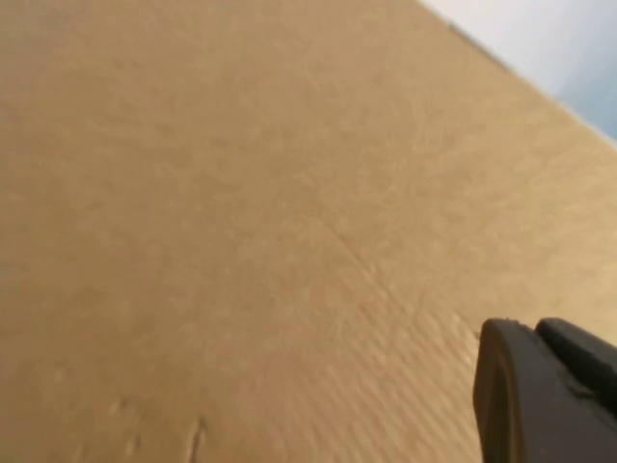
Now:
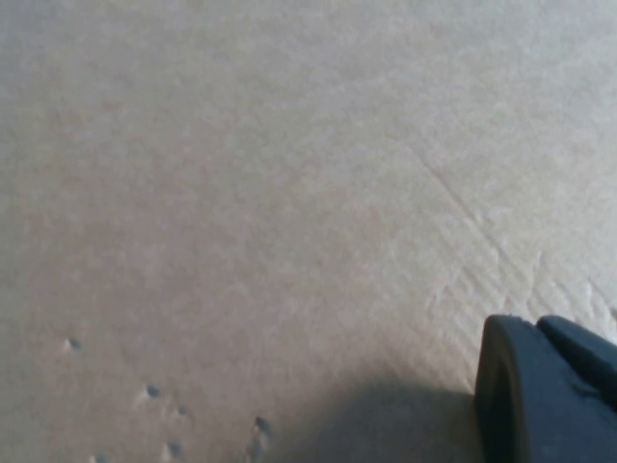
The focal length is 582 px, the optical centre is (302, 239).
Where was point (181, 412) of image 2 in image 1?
[145, 413]
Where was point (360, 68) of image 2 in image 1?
[284, 166]
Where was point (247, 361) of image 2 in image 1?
[194, 377]
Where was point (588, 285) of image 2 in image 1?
[455, 315]
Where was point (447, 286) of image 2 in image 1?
[347, 319]
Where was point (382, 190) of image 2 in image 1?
[299, 253]
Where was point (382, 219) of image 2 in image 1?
[298, 274]
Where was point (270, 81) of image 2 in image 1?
[215, 179]
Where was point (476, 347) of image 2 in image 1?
[367, 361]
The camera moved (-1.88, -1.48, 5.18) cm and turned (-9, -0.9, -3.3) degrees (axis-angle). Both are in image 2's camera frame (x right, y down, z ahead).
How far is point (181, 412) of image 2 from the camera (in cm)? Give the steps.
Match in image 1: (145, 413)
Lens distortion: small
Without the rotation = (145, 413) rotated by (9, 0.9, 3.3) degrees = (153, 308)
Disparity in y = 308 - 412 = -104 px
Pixels from centre = 308 - 239 = 69 px
Depth = (focal length * move down - pixels from centre * move ahead) / disparity = (582 * (-1.48) - 69 * 5.18) / (-104) = (-861.36 - 357.42) / (-104) = -1218.78 / (-104) = 11.7 cm
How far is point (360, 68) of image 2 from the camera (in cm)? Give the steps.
Match in image 1: (284, 166)
Lens distortion: small
Without the rotation = (284, 166) rotated by (9, 0.9, 3.3) degrees = (300, 70)
Disparity in x = 300 - 360 = -60 px
Pixels from centre = 300 - 302 = -2 px
Depth = (focal length * move right - pixels from centre * move ahead) / disparity = (582 * (-1.88) - (-2) * 5.18) / (-60) = (-1094.16 - (-10.36)) / (-60) = -1083.8 / (-60) = 18.1 cm
